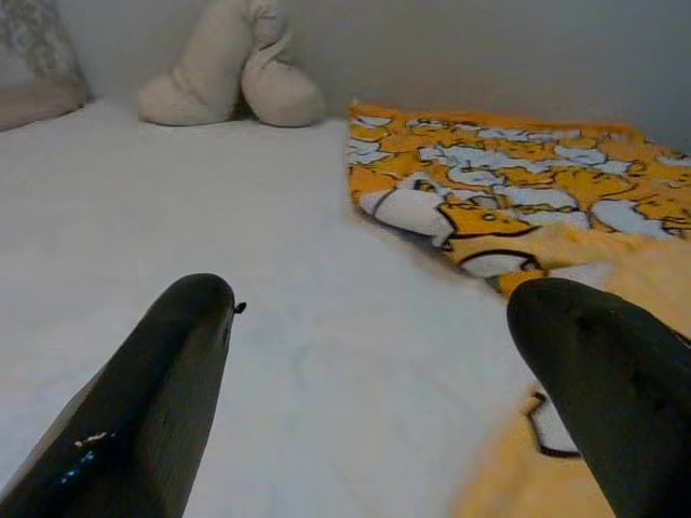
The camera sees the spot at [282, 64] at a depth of 41 inches.
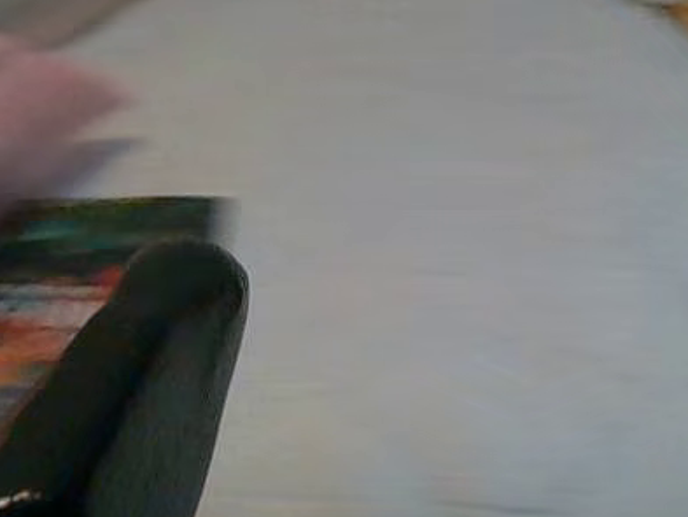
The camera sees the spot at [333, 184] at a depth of 22 inches.
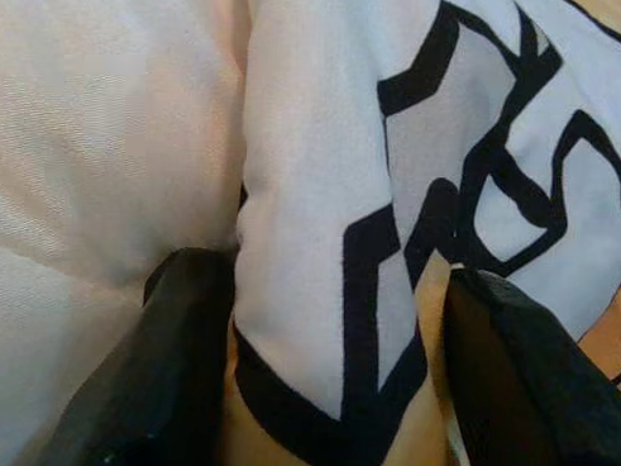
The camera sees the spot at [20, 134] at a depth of 3 inches.
